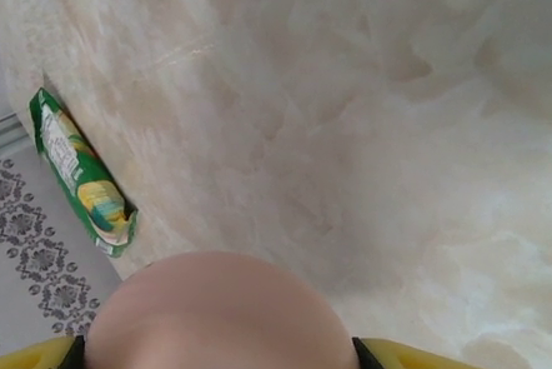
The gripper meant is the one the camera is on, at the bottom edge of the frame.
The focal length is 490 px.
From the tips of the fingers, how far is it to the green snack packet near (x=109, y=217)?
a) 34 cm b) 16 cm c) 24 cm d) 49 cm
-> a
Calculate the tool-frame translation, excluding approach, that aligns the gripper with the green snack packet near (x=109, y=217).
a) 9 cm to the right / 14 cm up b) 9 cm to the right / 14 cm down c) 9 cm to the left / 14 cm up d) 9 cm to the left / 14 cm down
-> d
